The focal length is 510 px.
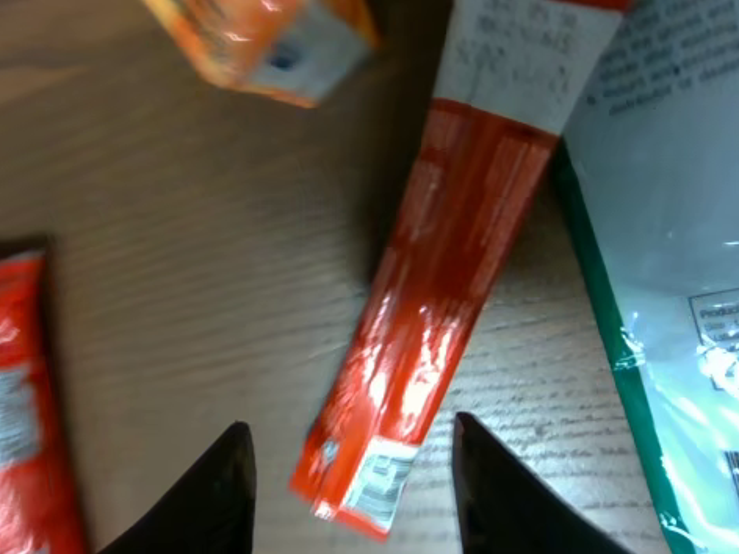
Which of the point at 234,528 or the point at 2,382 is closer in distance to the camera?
the point at 234,528

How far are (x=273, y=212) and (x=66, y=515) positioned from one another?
13.1 cm

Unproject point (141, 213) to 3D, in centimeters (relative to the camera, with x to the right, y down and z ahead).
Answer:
(-6.7, -1.9, 14.6)

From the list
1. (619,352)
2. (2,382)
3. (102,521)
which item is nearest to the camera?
(619,352)

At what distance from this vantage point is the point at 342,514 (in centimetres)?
14.3

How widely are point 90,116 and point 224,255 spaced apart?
57mm

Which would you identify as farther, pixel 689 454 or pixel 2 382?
pixel 2 382

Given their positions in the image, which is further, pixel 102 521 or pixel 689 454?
pixel 102 521

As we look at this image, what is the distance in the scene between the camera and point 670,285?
11.2 cm

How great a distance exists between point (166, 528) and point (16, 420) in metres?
0.122

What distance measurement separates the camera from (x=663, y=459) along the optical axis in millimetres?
123

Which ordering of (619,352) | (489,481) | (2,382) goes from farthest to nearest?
(2,382) > (619,352) > (489,481)

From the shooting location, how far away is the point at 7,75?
5.69 inches

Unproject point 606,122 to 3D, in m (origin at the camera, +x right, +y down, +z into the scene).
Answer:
(0.049, -0.032, 0.107)

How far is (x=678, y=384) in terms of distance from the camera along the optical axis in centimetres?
11.7

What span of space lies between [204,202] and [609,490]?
0.135 m

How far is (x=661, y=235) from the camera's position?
4.34 inches

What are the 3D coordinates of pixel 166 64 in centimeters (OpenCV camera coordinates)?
(-5.5, -5.8, 13.4)

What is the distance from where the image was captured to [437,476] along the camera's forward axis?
146mm

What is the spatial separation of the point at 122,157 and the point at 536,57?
0.370 ft

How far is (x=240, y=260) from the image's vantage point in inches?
5.64

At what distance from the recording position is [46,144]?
0.147 metres

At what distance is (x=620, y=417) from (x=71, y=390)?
0.554 ft
